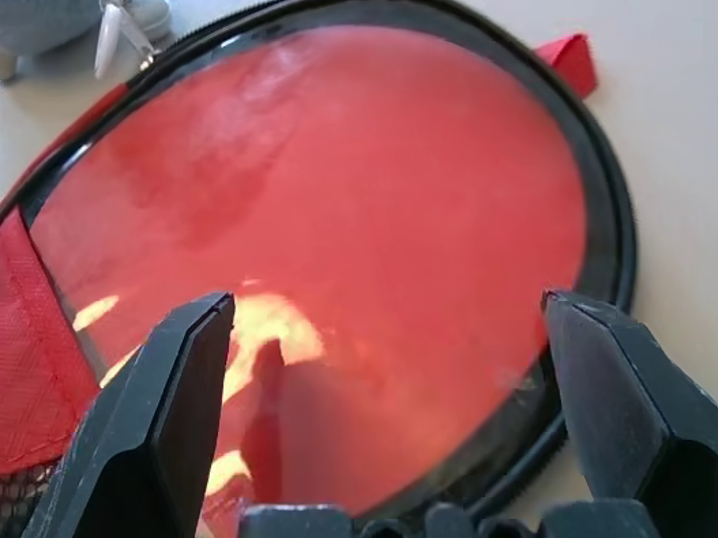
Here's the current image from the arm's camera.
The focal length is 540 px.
Question: What is the depth value of the spot at pixel (x=135, y=390)?
A. 0.046 metres
B. 0.082 metres
C. 0.026 metres
D. 0.147 metres
Answer: B. 0.082 metres

Question: Which is nearer to the camera, would you say: the spot at pixel (x=617, y=387) or the spot at pixel (x=32, y=166)?
A. the spot at pixel (x=32, y=166)
B. the spot at pixel (x=617, y=387)
Answer: B. the spot at pixel (x=617, y=387)

Question: Distance of the spot at pixel (x=656, y=402) from the lens?
A. 0.047 metres
B. 0.079 metres
Answer: B. 0.079 metres

Question: which is nearer, the spot at pixel (x=688, y=255) or the spot at pixel (x=369, y=74)
A. the spot at pixel (x=369, y=74)
B. the spot at pixel (x=688, y=255)
Answer: B. the spot at pixel (x=688, y=255)

